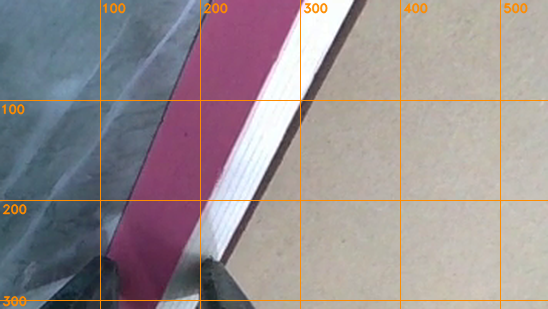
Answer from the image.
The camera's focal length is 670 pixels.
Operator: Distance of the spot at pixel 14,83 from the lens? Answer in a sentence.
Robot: The camera is separated from the spot at pixel 14,83 by 0.106 meters.
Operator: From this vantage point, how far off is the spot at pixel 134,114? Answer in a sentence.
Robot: The camera is separated from the spot at pixel 134,114 by 0.131 meters.
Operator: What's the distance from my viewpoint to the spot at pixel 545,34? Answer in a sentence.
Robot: Measured from the camera, the spot at pixel 545,34 is 0.184 meters away.
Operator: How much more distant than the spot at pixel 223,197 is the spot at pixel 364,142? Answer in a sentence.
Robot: Relative to the spot at pixel 223,197, the spot at pixel 364,142 is further back by 0.029 meters.
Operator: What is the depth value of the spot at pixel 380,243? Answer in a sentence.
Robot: In this image, the depth of the spot at pixel 380,243 is roughly 0.196 meters.
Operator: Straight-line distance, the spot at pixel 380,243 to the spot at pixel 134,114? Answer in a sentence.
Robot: As the crow flies, the spot at pixel 380,243 to the spot at pixel 134,114 is 0.094 meters.
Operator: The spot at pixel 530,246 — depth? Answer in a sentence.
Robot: From the lens, the spot at pixel 530,246 is about 0.251 meters away.
